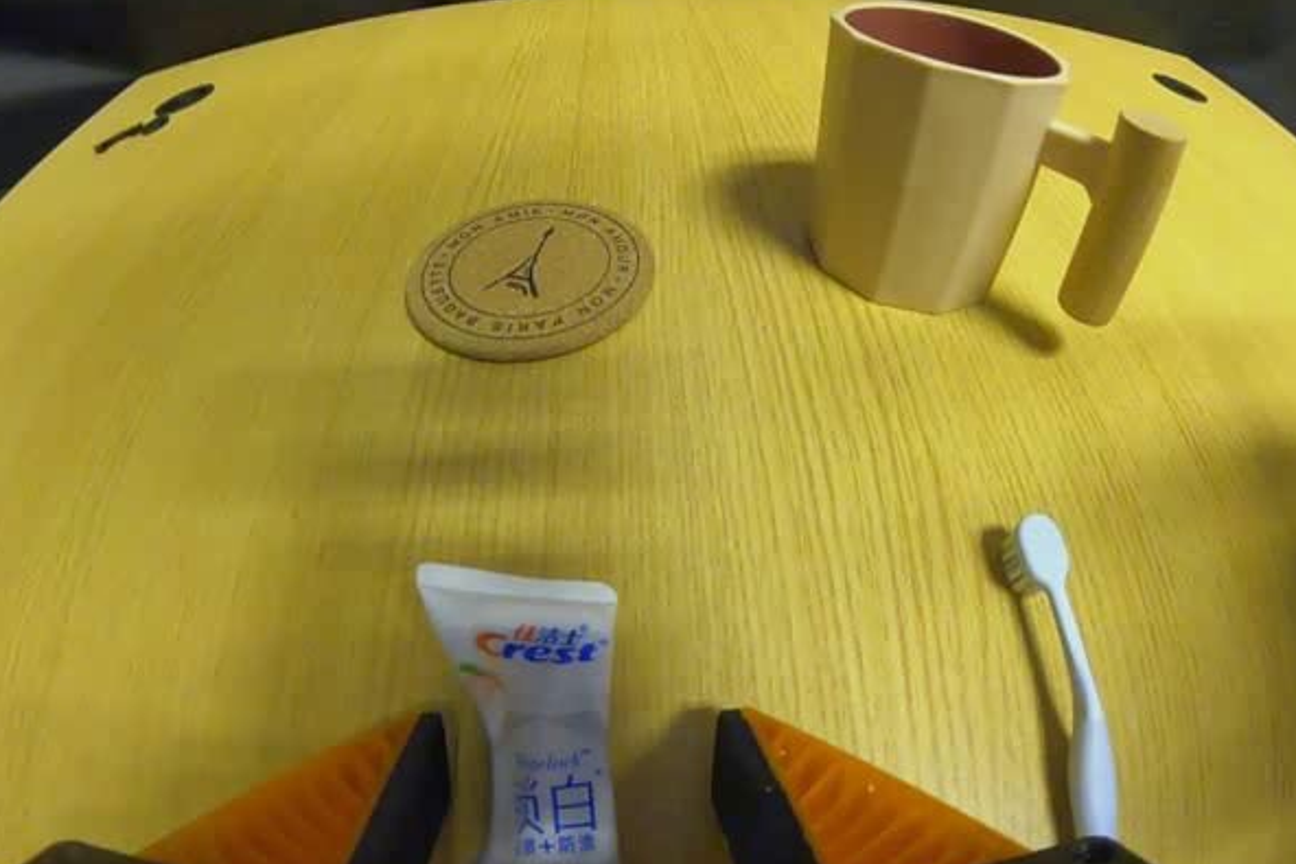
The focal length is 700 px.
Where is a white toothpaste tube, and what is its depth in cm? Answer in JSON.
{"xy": [548, 854], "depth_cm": 11.8}
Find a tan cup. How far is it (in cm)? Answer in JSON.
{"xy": [938, 125], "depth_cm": 15.9}
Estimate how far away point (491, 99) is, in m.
0.355
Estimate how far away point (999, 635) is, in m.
0.156
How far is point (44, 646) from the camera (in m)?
0.168
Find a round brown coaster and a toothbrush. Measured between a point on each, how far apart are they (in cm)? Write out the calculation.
Round brown coaster: at (528, 285), depth ≈ 24.7 cm
Toothbrush: at (1034, 552), depth ≈ 15.6 cm
Gap across the image ≈ 16.9 cm
Depth gap = 24.7 - 15.6 = 9.1 cm
Total distance = sqrt(gap across the image^2 + depth gap^2) = sqrt(16.9^2 + 9.1^2) = 19.2 cm
